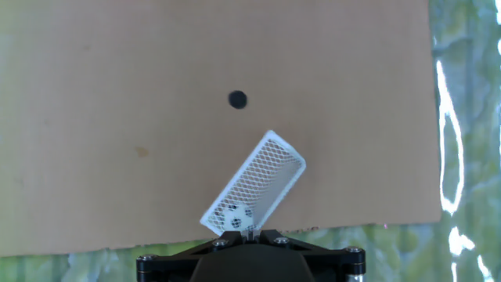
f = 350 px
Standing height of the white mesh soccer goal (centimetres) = 6.7
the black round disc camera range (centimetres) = 40.6
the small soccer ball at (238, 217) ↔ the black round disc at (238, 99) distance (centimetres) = 13.2
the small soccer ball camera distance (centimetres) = 37.2
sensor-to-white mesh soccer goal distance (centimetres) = 38.6
